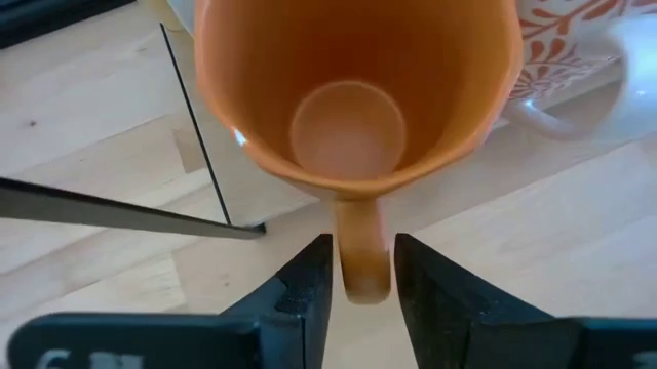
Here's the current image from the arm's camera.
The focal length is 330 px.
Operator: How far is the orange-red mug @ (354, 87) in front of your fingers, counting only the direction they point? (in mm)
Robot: About 32 millimetres.
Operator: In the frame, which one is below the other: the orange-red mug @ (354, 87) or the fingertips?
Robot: The fingertips.
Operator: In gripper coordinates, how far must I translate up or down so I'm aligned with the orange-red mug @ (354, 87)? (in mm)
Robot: 48 millimetres up.
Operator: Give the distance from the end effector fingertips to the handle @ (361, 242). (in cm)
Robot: About 0.9 centimetres.
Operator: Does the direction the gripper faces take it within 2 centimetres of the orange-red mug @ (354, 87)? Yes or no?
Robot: No.
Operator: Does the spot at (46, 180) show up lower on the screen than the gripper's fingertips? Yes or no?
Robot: No.
